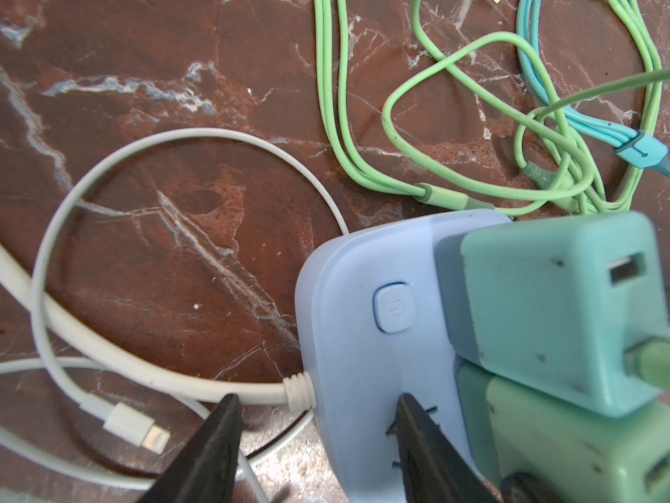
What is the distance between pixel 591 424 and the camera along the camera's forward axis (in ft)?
0.230

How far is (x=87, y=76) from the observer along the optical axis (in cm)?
9.6

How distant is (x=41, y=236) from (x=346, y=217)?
0.113 m

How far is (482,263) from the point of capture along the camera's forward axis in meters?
0.083

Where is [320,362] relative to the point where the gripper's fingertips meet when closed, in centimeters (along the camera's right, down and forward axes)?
(0.2, -1.7, -0.4)

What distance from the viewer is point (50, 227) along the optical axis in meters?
0.090

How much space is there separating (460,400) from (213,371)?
93 mm

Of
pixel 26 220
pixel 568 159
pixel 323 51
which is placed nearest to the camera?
pixel 26 220

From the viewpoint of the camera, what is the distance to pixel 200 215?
10.8 centimetres

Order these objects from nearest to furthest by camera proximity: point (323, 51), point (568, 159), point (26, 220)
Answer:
point (26, 220) → point (323, 51) → point (568, 159)

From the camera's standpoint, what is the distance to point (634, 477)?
0.212ft

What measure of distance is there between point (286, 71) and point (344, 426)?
132mm

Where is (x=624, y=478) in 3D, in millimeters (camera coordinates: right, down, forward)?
(62, 45, 64)

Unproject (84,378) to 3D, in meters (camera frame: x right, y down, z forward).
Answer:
(-0.088, 0.041, 0.093)

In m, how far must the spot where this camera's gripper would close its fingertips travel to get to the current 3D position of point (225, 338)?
0.044

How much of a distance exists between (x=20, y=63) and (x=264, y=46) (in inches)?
3.35

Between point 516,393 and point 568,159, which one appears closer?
point 516,393

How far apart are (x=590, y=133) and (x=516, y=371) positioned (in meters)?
0.167

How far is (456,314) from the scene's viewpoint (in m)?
0.097

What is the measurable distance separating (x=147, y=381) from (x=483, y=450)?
11.6 centimetres

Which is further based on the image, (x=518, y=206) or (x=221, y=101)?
(x=518, y=206)

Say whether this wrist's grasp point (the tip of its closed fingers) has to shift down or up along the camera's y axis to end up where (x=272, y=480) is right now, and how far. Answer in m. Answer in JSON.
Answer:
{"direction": "down", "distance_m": 0.037}

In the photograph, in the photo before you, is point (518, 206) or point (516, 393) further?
point (518, 206)

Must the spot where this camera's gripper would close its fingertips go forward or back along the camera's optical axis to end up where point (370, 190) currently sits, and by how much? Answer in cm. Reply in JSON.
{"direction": "forward", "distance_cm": 4.1}

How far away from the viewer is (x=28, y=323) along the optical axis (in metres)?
0.088

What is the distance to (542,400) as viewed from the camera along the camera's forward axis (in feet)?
0.261

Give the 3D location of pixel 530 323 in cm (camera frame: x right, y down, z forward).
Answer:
(4.9, 1.7, 7.5)
